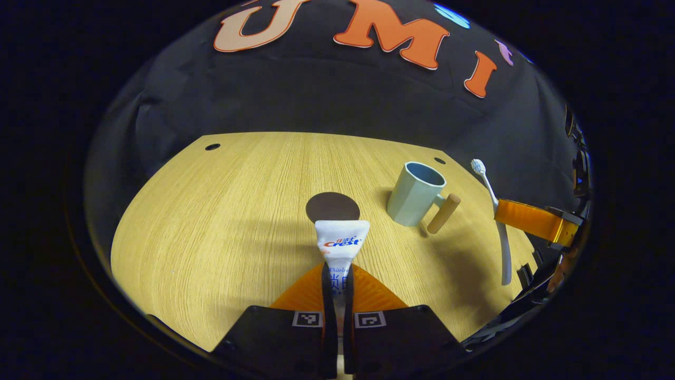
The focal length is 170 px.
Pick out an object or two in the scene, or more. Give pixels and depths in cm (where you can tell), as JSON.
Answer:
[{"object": "cup", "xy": [415, 193], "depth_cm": 26.0}, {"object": "toothpaste", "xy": [341, 244]}, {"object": "dark coaster", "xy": [332, 207], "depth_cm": 31.4}, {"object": "toothbrush", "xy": [504, 248]}]

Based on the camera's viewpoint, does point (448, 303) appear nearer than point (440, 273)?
Yes

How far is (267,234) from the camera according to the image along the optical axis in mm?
241

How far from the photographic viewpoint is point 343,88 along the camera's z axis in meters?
0.435

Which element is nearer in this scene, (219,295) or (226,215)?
(219,295)

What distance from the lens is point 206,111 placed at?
15.23 inches

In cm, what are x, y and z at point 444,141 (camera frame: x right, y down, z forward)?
(51.7, -29.3, 65.9)

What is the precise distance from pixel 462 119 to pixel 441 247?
0.685 m

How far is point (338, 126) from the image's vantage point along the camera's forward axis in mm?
567

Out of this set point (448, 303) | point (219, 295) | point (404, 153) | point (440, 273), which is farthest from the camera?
point (404, 153)

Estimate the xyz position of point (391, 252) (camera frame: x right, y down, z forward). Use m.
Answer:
(0.089, 0.107, 0.253)

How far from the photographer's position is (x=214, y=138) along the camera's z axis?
0.467 metres

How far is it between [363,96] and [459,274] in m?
0.607

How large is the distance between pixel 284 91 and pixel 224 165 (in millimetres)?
311

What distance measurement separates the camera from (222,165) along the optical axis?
0.358 m

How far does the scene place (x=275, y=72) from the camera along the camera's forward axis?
0.350 metres

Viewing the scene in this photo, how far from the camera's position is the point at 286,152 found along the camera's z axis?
44.9cm

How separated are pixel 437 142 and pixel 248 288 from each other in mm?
887
